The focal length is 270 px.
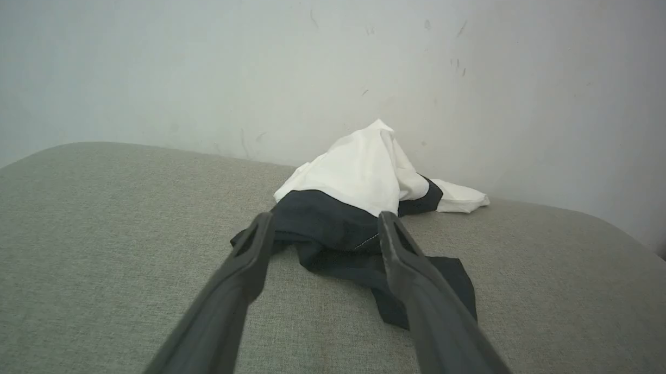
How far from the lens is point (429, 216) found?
0.38 m

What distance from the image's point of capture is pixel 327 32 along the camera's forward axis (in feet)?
1.55

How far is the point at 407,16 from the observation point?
0.46 metres

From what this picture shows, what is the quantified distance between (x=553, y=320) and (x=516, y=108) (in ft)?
1.47

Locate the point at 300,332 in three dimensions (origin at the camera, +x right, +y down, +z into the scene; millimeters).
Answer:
(-24, 109, 202)

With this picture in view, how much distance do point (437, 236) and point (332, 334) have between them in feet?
0.63

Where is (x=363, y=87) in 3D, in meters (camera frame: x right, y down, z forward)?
(0.058, -0.194, 0.523)

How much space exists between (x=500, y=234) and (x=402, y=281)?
14.18 inches

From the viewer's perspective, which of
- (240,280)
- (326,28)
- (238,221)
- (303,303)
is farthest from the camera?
(326,28)

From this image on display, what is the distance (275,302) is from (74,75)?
2.013 feet

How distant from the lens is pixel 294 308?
217 mm

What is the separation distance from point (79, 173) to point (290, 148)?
34.8cm

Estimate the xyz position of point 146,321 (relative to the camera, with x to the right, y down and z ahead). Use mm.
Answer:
(-132, 96, 191)

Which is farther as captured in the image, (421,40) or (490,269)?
(421,40)

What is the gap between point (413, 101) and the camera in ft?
1.77

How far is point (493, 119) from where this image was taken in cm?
55.8

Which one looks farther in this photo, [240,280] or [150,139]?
[150,139]

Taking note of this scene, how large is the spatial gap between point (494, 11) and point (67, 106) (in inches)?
33.18

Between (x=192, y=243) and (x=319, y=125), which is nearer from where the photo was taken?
(x=192, y=243)

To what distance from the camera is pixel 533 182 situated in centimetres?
63.9

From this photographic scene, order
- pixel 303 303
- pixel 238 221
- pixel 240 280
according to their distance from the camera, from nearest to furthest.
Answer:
pixel 240 280, pixel 303 303, pixel 238 221

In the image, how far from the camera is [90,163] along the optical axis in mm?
364

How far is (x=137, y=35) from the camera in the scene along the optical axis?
0.47m
